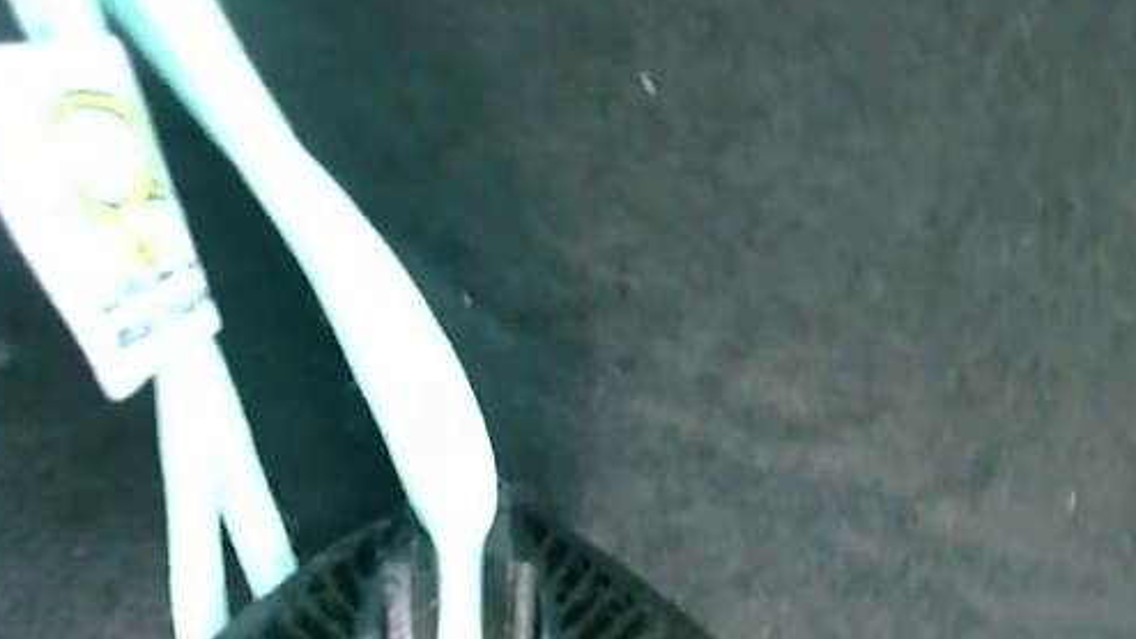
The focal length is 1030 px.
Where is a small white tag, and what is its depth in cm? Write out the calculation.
Pixel: (47, 118)
Opposite edges: (10, 231), (155, 141)
Size in pixels = √((155 - 10)² + (231 - 141)²) = 171 px
Real size ≈ 1.8 cm
Distance = focal length · real size / size in pixels = 1030 · 1.8 / 171 = 10.8 cm
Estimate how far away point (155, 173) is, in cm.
11.3
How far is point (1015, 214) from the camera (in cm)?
14.2
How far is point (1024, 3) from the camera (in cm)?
13.5
